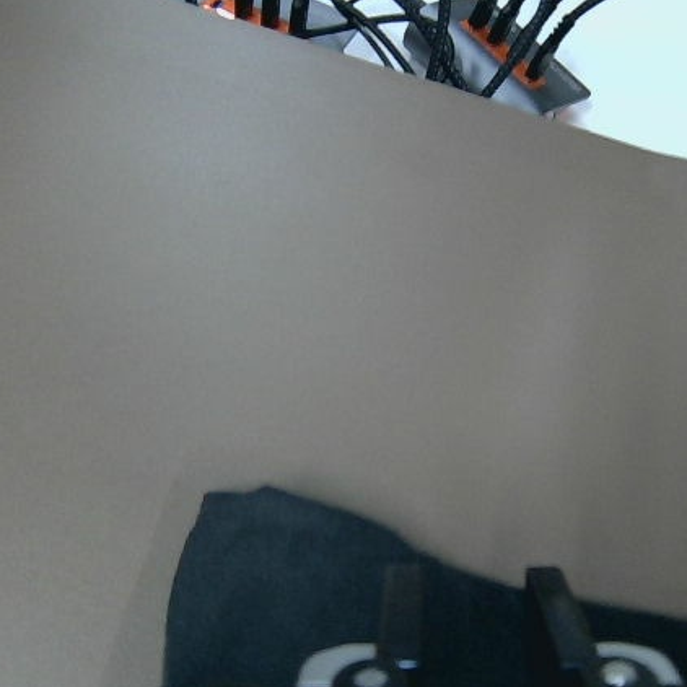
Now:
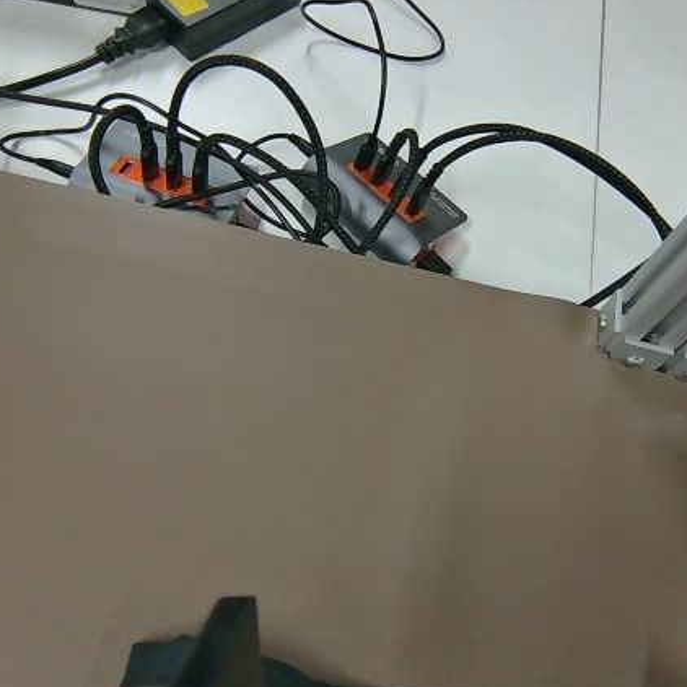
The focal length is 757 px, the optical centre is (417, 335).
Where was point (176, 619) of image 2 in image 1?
[256, 472]
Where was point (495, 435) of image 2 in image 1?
[635, 307]
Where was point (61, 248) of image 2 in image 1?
[146, 61]
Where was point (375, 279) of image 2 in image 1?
[499, 124]
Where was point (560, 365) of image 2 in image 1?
out of view
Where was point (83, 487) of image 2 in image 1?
[159, 315]
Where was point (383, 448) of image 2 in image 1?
[504, 308]
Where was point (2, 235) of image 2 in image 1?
[82, 42]
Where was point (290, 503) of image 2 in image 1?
[395, 358]
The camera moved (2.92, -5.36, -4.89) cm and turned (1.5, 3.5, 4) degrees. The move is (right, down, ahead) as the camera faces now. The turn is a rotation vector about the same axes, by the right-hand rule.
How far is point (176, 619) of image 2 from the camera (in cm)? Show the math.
Match in image 1: (256, 472)
Lens distortion: small
Without the rotation = (256, 472) rotated by (-1.5, -3.5, -4) degrees = (217, 508)
Disparity in y = 508 - 619 = -111 px
Pixels from centre = 508 - 335 = 173 px
Depth = (focal length · move down - pixels from centre · move ahead) / disparity = (757 · (-5.36) - 173 · (-4.89)) / (-111) = (-4057.52 - (-845.97)) / (-111) = -3211.55 / (-111) = 28.9 cm
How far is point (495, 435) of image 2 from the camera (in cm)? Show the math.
Match in image 1: (635, 307)
Lens distortion: small
Without the rotation = (635, 307) rotated by (-1.5, -3.5, -4) degrees = (584, 314)
Disparity in y = 314 - 435 = -121 px
Pixels from centre = 314 - 335 = -21 px
Depth = (focal length · move down - pixels from centre · move ahead) / disparity = (757 · (-5.36) - (-21) · (-4.89)) / (-121) = (-4057.52 - 102.69) / (-121) = -4160.21 / (-121) = 34.4 cm
